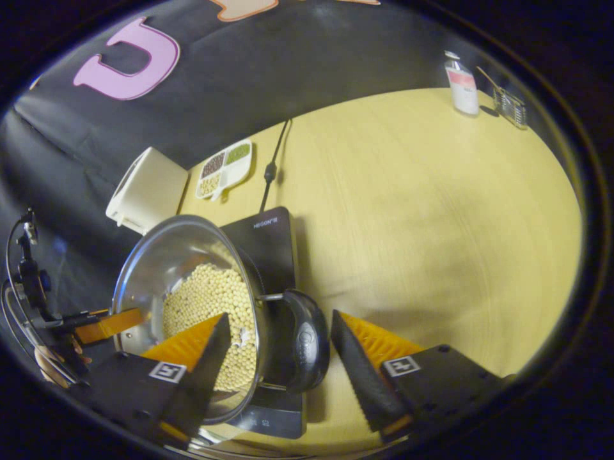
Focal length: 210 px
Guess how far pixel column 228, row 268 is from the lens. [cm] Pixel column 228, row 268 has a depth from the camera of 21.6 cm.
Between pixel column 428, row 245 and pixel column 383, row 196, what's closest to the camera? Of pixel column 428, row 245 and pixel column 383, row 196, the lower depth value goes to pixel column 428, row 245.
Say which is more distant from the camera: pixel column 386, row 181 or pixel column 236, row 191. Depth comparison of pixel column 386, row 181 and pixel column 236, row 191: the farther is pixel column 236, row 191.
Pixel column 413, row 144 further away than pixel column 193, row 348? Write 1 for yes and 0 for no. 1
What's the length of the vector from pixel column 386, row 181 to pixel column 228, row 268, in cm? A straight line from pixel column 386, row 181 to pixel column 228, row 268 would be 24.8 cm long.
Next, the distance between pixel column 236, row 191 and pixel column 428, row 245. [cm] Between pixel column 236, row 191 and pixel column 428, row 245, the distance is 34.4 cm.
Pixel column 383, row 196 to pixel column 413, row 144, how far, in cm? The vector from pixel column 383, row 196 to pixel column 413, row 144 has a length of 13.5 cm.
